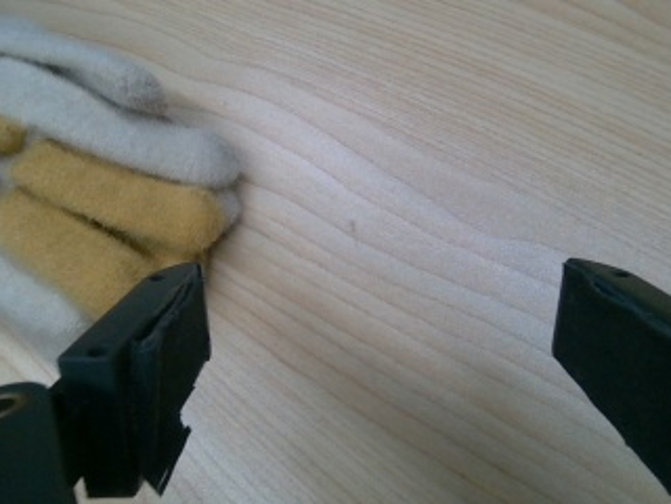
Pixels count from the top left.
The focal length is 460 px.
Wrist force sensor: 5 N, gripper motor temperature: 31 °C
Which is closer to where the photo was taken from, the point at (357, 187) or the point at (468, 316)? the point at (468, 316)
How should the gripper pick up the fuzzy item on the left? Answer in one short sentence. Close the jaws gently around a raised part of it and lift slowly, since it looks soft and may sag.
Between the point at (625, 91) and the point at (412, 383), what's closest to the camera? the point at (412, 383)
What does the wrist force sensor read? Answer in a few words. 5 N
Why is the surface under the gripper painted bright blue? It isn't blue; it's pale, wood-grained.
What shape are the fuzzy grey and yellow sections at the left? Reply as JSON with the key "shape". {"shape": "long with rounded ends"}
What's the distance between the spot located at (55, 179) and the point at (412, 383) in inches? around 4.9 inches
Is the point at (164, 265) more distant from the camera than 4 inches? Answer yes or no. yes
